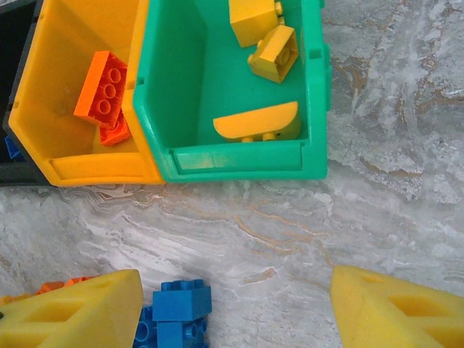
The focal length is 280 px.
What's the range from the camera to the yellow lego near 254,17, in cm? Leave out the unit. 23.2
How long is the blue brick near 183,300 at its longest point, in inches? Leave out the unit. 1.7
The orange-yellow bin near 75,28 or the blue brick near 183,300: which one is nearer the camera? blue brick
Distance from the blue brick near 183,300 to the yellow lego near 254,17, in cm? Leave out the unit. 22.4
